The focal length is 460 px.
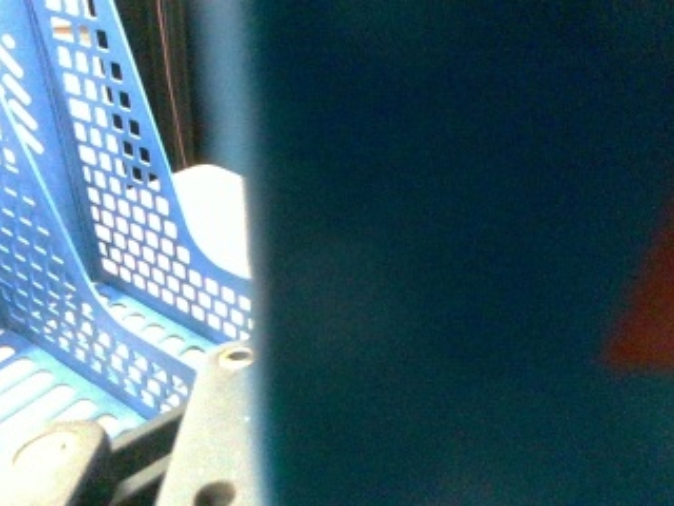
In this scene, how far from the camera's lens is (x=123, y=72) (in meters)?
0.308

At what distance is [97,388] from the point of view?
13.50 inches

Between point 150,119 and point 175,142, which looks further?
point 175,142

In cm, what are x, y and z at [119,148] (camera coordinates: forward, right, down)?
(35.0, -16.2, -7.8)

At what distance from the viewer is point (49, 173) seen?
0.381 meters

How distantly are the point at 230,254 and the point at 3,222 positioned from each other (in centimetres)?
23.2

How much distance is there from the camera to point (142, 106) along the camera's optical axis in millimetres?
312

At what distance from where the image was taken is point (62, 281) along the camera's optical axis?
0.994 feet

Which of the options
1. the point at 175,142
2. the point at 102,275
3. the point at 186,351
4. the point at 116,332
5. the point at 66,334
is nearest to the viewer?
the point at 116,332

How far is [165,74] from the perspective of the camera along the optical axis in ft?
4.088

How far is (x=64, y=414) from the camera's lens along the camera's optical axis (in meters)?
0.328

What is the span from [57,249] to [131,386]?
103 mm

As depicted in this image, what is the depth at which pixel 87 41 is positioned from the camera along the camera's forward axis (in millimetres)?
321

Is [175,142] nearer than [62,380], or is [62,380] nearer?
[62,380]

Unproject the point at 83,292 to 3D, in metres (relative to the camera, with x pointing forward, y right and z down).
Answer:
(0.292, -0.157, 0.024)

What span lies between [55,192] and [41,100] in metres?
0.075

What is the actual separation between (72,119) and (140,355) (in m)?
0.195
